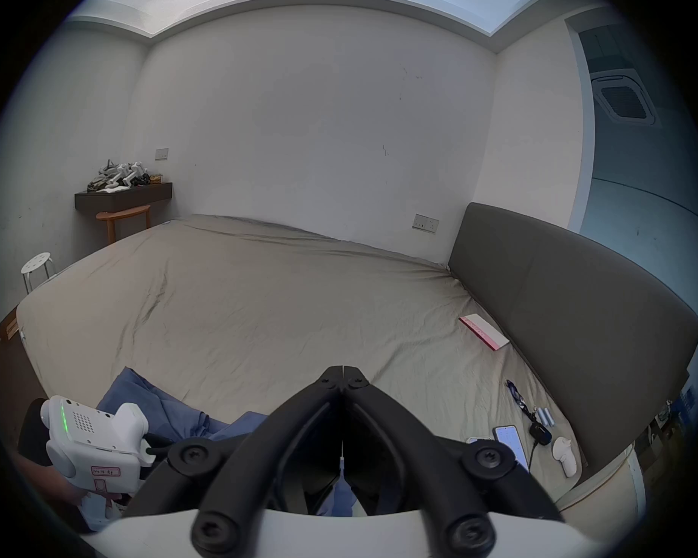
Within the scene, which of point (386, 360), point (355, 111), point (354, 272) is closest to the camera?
point (386, 360)

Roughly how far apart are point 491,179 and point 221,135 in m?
1.84

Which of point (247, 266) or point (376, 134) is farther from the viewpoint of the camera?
point (376, 134)

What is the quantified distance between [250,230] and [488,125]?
1759mm

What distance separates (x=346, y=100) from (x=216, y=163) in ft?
3.27

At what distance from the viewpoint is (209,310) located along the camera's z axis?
0.53 meters

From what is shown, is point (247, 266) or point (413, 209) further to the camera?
point (413, 209)

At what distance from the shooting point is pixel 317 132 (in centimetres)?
114.2

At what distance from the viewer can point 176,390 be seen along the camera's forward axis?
0.952 feet

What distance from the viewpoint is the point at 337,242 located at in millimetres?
1364

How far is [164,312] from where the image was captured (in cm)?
45.4

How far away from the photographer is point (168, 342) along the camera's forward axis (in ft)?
1.25

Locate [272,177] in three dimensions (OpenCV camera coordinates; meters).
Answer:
(-0.504, -0.673, 1.266)

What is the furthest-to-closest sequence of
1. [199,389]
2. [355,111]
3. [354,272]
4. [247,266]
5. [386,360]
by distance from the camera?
[355,111]
[354,272]
[247,266]
[386,360]
[199,389]

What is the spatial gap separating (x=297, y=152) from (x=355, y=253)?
0.76 m

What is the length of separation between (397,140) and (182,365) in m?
1.49

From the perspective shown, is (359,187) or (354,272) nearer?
(354,272)

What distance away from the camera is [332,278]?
891 mm

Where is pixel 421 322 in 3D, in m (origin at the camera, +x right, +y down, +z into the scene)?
(0.260, 0.155, 0.728)

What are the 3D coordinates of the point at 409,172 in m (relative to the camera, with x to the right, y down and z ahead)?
(0.389, -0.685, 1.235)

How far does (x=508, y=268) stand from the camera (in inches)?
31.79

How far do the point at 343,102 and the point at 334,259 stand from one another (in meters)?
1.02

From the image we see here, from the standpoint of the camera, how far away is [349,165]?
123.4 cm
